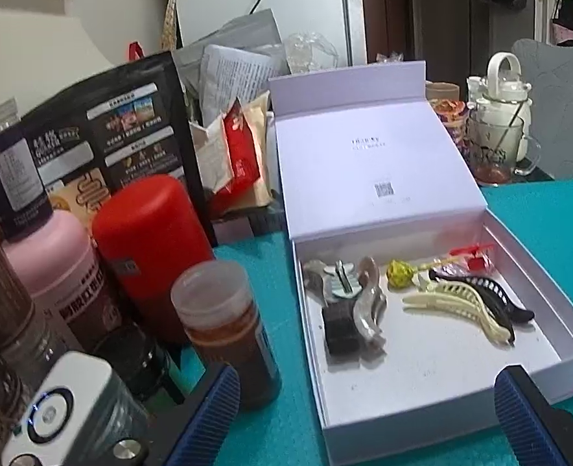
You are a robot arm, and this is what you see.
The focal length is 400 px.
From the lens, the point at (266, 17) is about 59.9cm away.
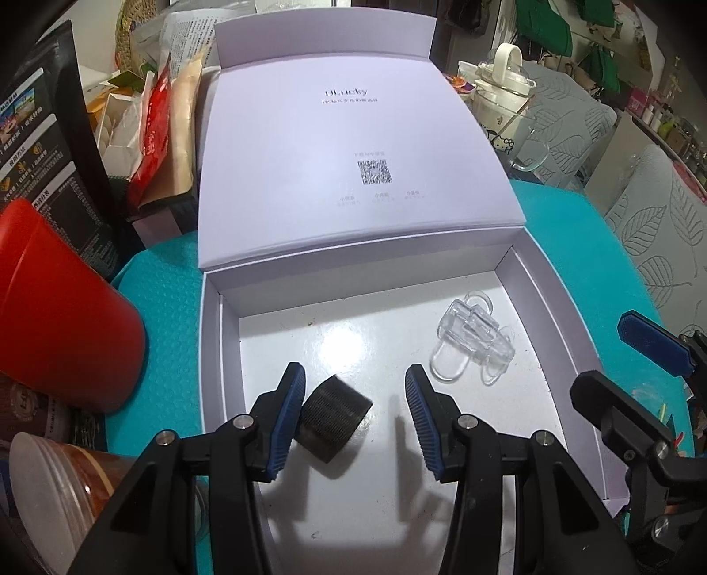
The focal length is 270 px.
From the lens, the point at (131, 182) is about 15.6cm away.
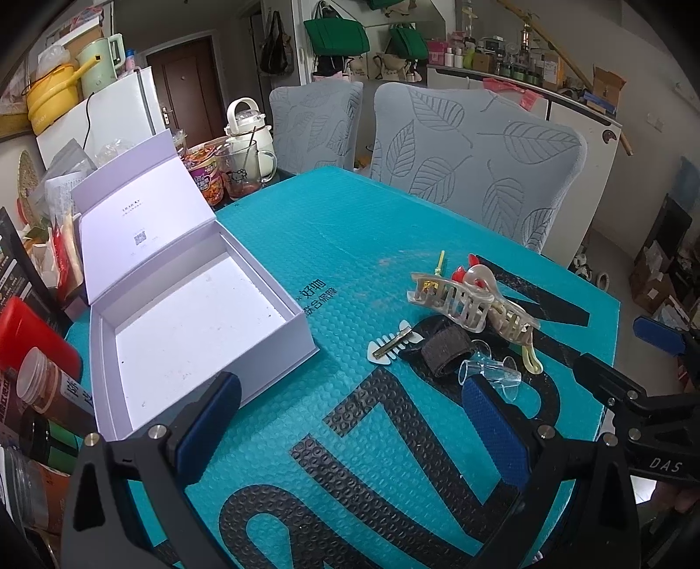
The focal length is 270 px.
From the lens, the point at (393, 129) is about 48.7cm away.
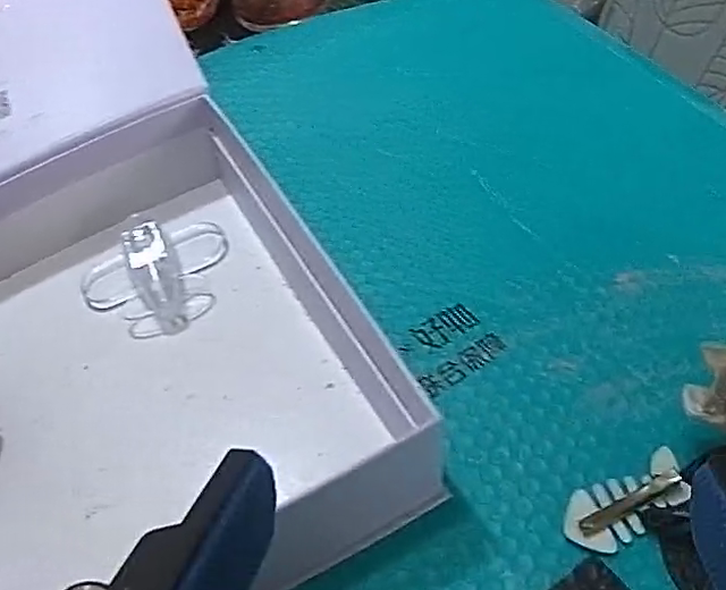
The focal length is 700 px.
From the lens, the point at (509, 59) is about 42.8cm away.
